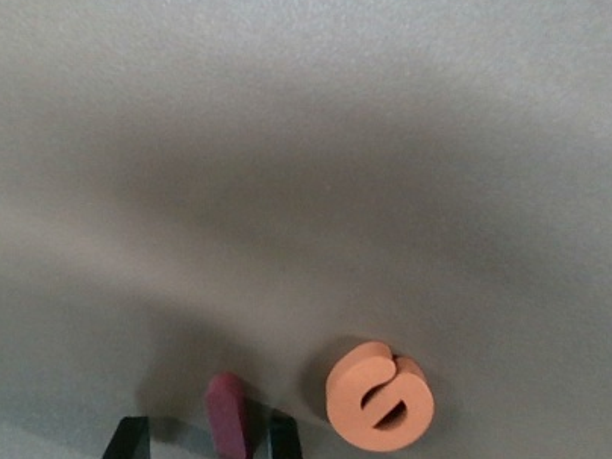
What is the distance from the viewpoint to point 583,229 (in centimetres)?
13.7

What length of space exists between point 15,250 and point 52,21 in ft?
0.184

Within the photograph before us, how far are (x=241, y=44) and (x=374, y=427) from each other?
0.315 feet

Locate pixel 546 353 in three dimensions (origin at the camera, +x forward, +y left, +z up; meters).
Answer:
(0.147, -0.057, -0.030)

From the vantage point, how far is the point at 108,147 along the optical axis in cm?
13.1

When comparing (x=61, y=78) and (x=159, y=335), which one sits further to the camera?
(x=159, y=335)

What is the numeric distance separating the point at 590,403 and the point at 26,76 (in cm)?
15.5

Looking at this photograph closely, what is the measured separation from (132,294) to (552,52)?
0.355ft

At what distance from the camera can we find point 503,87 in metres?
0.127

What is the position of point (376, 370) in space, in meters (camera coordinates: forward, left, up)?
(0.141, -0.016, -0.033)

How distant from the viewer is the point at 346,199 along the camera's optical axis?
135 millimetres

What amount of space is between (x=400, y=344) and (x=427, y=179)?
0.042m

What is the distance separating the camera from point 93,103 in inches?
5.03

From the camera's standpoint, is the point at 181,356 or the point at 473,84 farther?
the point at 181,356

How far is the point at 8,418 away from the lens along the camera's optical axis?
155 mm

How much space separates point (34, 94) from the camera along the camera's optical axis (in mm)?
127

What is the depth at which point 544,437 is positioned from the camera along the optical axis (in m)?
0.155

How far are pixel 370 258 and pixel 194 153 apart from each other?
0.155 feet

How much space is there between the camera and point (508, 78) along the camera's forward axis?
0.416 feet

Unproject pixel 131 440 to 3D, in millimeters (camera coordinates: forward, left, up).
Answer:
(143, 44, -53)

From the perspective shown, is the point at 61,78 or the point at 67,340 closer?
the point at 61,78
